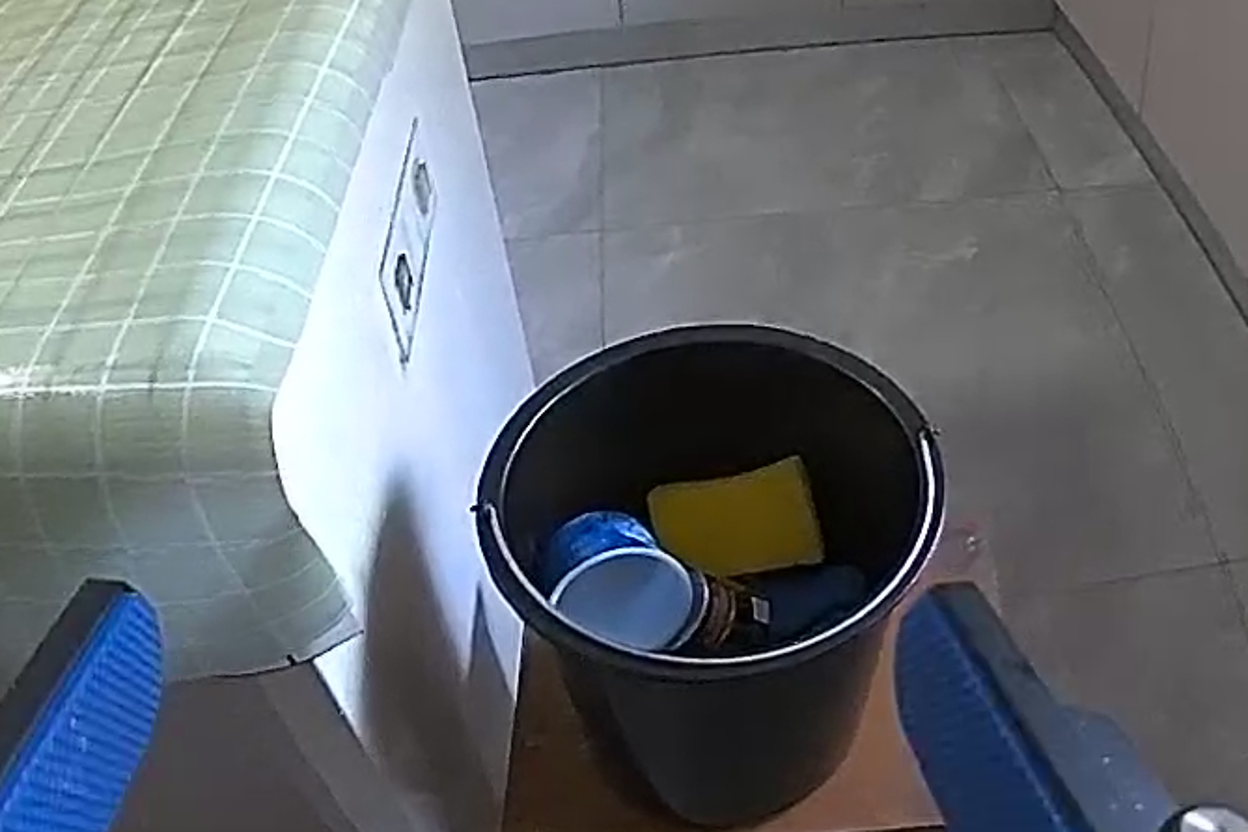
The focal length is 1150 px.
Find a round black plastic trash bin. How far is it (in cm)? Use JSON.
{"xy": [713, 735], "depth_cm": 52.3}
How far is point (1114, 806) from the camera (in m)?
0.083
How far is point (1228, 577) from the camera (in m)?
1.089
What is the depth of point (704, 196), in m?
1.799
